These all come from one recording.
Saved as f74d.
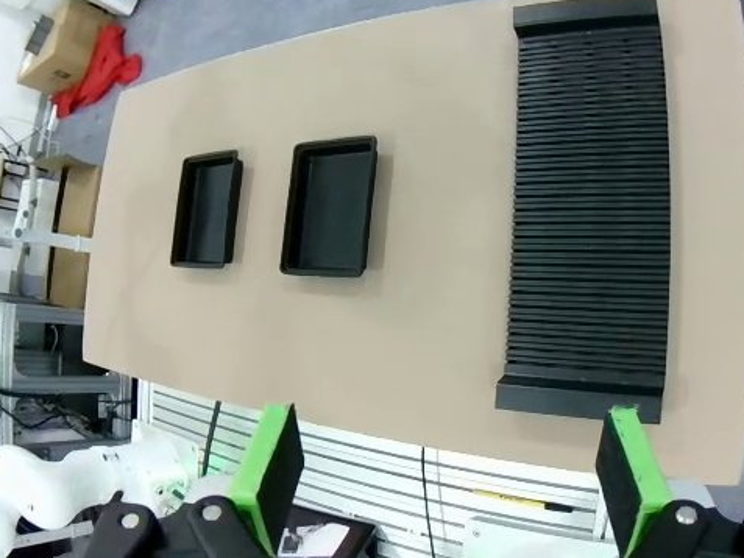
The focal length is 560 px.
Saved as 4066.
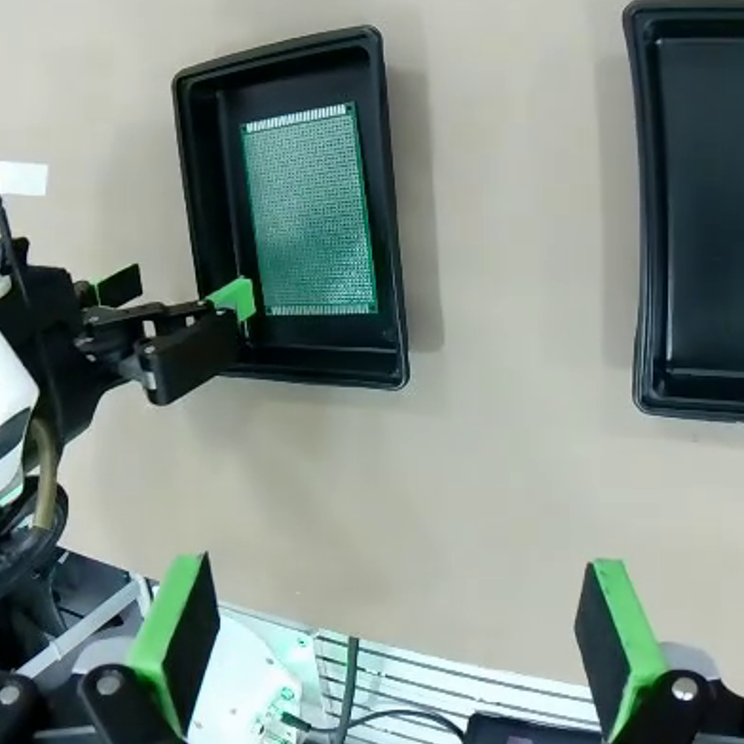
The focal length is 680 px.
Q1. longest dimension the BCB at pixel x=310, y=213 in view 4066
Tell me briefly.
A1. The physical length of the BCB at pixel x=310, y=213 in view 4066 comes to roughly 0.122 m.

